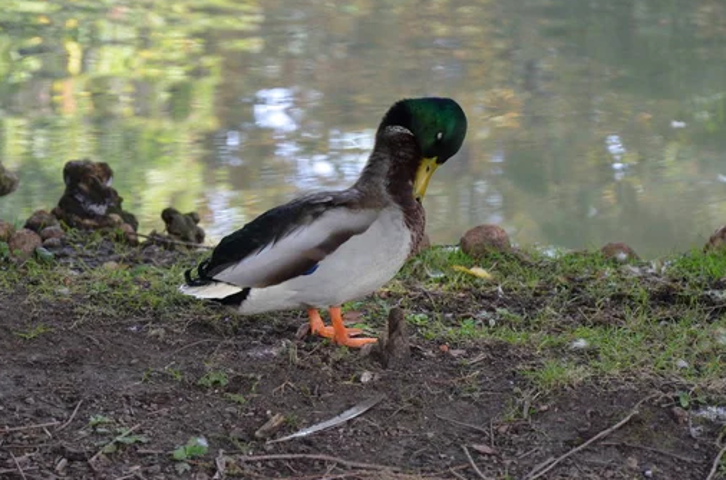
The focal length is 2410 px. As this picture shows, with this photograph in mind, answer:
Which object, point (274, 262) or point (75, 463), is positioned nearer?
point (75, 463)

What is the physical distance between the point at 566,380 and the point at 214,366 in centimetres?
104

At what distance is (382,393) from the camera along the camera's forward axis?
22.5 ft

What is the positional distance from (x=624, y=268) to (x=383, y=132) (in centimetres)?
218

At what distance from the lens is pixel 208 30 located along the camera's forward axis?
19.1 meters

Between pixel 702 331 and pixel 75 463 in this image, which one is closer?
pixel 75 463

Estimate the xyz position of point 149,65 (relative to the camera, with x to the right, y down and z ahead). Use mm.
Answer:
(-1495, -1228, 16933)

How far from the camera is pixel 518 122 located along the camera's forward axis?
588 inches

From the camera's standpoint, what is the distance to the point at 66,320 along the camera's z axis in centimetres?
795

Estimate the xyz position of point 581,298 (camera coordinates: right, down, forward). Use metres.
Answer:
(0.80, 0.21, 8.78)

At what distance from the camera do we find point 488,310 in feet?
28.2

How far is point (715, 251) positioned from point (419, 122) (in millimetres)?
2751

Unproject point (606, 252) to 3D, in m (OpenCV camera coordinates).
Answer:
(1.00, 0.05, 9.89)

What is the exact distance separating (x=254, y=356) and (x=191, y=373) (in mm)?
345

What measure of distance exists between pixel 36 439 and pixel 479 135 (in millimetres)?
8475

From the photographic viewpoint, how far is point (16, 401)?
6.62 metres

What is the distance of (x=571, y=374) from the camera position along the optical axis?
709 centimetres

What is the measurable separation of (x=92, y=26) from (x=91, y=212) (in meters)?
8.82

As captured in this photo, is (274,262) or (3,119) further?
(3,119)

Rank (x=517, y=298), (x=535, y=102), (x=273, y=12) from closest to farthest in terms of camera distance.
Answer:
1. (x=517, y=298)
2. (x=535, y=102)
3. (x=273, y=12)

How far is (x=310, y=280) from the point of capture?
7.21 metres

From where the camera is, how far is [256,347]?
7560mm

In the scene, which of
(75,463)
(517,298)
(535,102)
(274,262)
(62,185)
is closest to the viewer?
(75,463)
